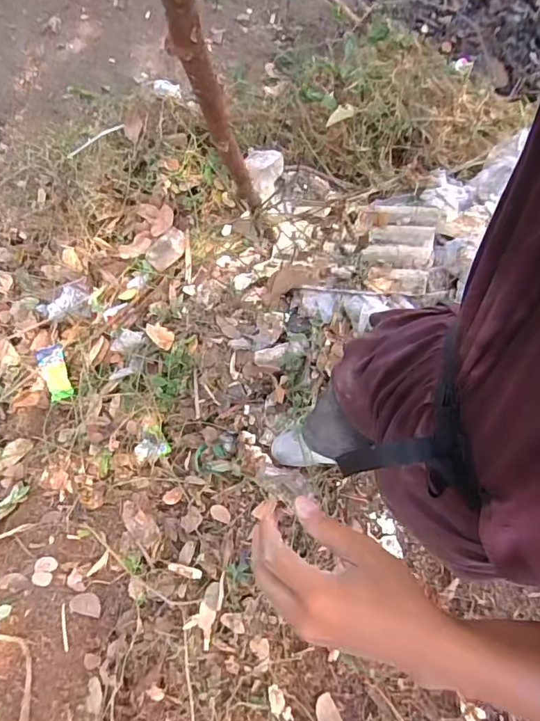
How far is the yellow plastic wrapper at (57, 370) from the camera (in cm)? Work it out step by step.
Opposite edges: (47, 346), (62, 401)
Actual size ≈ 16.3 cm
Size in the image = sqrt((62 - 47)^2 + (401 - 346)^2) = 57 px
Focal length ≈ 470 px
Distance from the camera = focal length * actual size / size in the image = 470 * 16.3 / 57 = 134.4 cm
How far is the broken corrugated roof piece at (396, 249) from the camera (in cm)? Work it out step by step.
Opposite edges: (404, 203), (405, 295)
Actual size ≈ 25.0 cm
Size in the image = sqrt((405 - 404)^2 + (295 - 203)^2) = 92 px
Distance from the camera = focal length * actual size / size in the image = 470 * 25.0 / 92 = 127.7 cm
